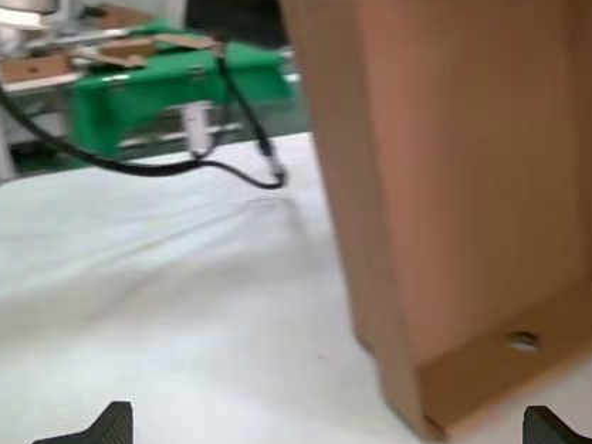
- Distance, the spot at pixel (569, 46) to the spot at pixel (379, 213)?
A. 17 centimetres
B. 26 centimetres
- A
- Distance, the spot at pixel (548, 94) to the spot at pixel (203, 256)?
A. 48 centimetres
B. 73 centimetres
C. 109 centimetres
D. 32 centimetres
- D
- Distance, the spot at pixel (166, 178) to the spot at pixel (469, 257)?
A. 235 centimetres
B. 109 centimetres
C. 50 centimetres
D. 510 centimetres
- C
